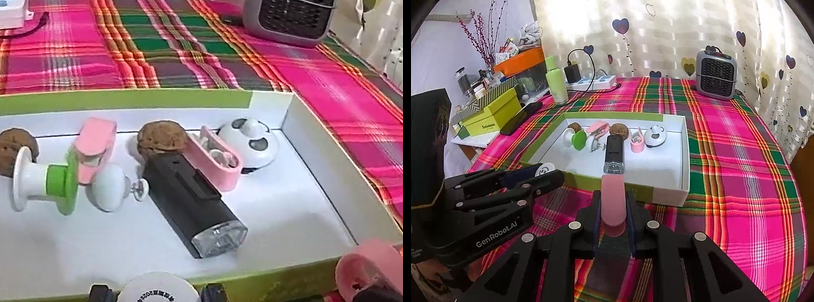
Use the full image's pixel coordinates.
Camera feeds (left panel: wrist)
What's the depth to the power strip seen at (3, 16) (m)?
0.376

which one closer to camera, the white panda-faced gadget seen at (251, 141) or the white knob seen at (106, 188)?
white knob

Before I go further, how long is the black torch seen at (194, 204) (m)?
0.069

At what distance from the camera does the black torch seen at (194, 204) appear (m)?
0.199

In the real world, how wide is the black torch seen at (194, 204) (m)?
0.031

